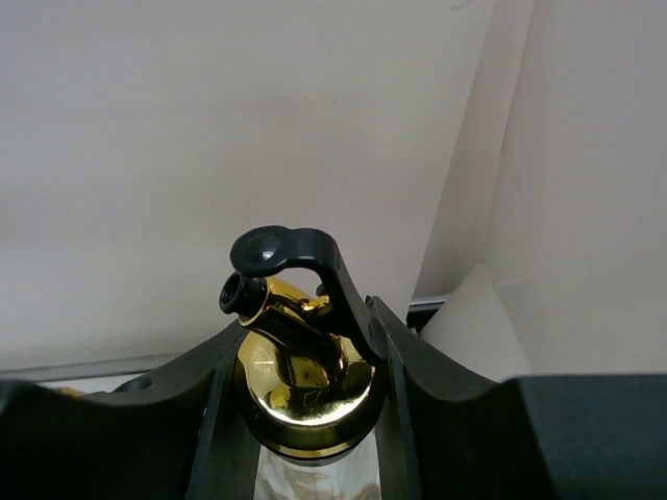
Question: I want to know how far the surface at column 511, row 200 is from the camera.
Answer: approx. 39.8 centimeters

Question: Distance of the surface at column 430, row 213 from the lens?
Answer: approx. 44.6 centimeters

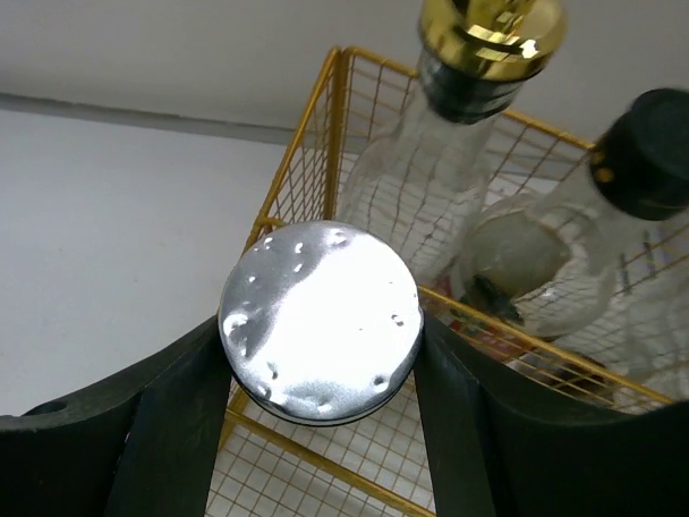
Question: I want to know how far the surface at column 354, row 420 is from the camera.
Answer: approx. 11.9 centimeters

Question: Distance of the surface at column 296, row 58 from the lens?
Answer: approx. 39.8 centimeters

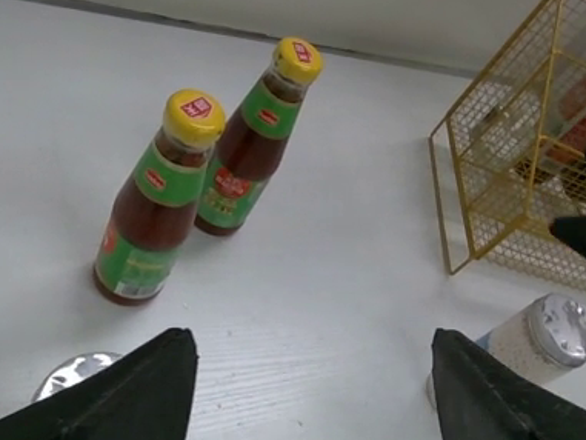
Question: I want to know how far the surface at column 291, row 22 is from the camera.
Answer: approx. 75.1 centimeters

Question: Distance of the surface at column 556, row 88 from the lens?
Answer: approx. 61.9 centimeters

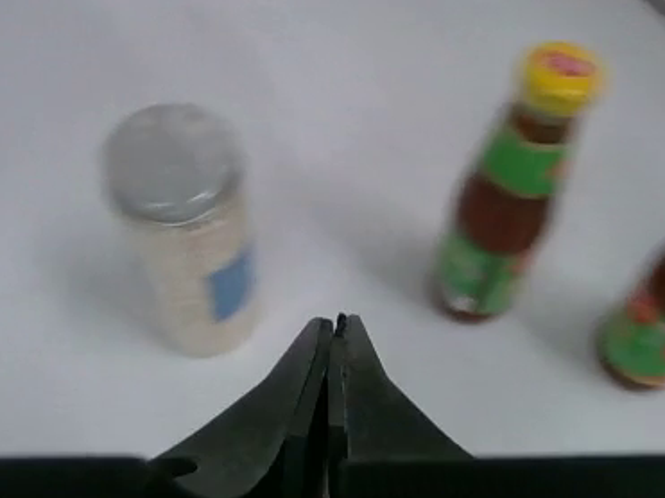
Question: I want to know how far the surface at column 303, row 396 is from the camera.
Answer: approx. 9.9 centimeters

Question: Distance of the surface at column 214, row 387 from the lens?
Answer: approx. 40.6 centimeters

